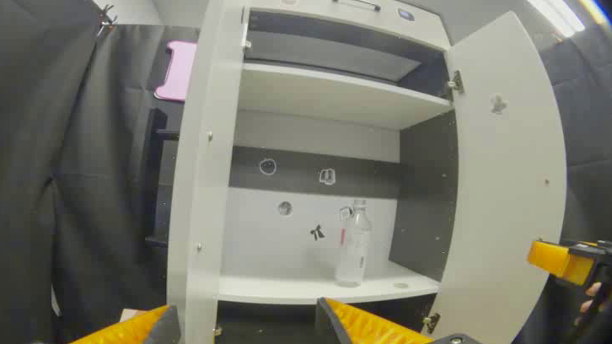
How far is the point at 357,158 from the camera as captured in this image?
742 mm

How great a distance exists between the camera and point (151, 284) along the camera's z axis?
703mm

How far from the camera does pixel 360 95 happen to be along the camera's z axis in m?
0.55

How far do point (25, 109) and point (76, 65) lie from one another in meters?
0.35

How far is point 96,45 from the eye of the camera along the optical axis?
792mm

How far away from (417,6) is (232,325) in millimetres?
1042

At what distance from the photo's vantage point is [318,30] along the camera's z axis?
54.9cm

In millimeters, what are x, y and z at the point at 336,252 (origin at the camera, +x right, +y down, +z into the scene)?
(92, 244, 702)

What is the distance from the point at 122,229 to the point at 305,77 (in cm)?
75.4

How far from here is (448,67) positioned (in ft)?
1.77

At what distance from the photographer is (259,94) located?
0.57 meters

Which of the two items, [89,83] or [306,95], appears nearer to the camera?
[306,95]

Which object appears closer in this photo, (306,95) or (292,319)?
(306,95)

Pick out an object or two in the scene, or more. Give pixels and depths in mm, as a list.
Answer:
- cabinet (345, 2): 490 mm
- bottle (354, 243): 484 mm

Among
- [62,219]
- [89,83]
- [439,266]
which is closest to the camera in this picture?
[439,266]

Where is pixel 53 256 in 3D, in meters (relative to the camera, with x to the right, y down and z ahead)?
(-0.798, 0.331, 0.547)

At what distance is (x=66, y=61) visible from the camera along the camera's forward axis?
63.8 centimetres

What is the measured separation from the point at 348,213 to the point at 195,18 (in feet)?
8.85
